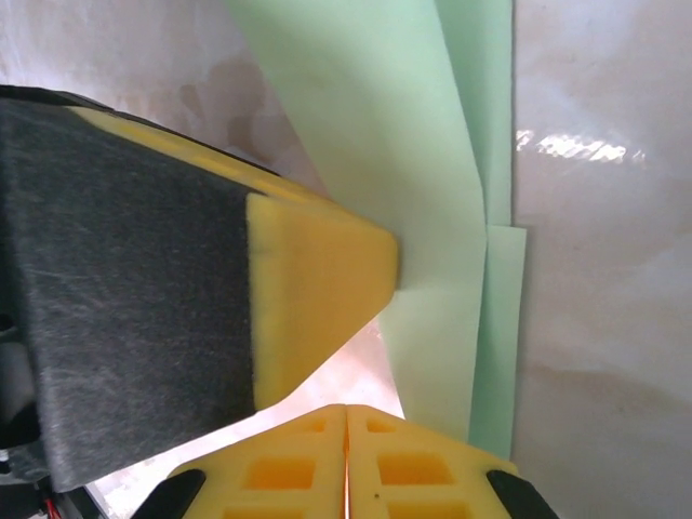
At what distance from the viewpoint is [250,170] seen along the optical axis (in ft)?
0.255

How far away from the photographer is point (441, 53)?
0.255 ft

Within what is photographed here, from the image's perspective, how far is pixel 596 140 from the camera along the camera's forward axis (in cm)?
6.5

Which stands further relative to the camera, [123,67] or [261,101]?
[123,67]

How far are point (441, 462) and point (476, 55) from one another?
69 mm

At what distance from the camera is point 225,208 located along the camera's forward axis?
0.053m

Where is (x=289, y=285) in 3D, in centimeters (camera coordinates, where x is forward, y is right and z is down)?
(6.2, -0.8, 0.3)

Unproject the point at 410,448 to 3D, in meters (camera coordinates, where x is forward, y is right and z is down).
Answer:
(0.070, 0.011, 0.031)

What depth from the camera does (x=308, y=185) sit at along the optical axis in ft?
0.344

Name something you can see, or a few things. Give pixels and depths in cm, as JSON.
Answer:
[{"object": "paper", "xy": [433, 270], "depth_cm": 8.8}]

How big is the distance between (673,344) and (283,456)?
64 millimetres

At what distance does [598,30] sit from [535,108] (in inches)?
0.52

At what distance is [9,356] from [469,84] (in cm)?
8.3

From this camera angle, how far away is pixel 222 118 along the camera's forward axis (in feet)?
0.395

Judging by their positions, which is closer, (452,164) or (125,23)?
(452,164)

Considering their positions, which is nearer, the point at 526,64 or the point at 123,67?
the point at 526,64

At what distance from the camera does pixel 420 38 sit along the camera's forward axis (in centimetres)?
7.9

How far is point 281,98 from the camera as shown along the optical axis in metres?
0.105
